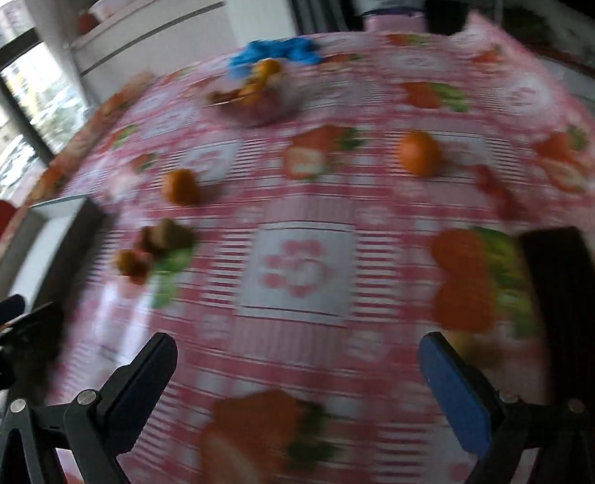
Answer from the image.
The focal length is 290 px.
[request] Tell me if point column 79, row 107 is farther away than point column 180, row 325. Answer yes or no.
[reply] yes
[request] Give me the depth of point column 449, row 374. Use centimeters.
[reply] 7.8 centimetres
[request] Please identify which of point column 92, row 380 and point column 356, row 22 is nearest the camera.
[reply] point column 92, row 380
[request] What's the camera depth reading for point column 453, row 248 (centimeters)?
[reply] 17.0 centimetres
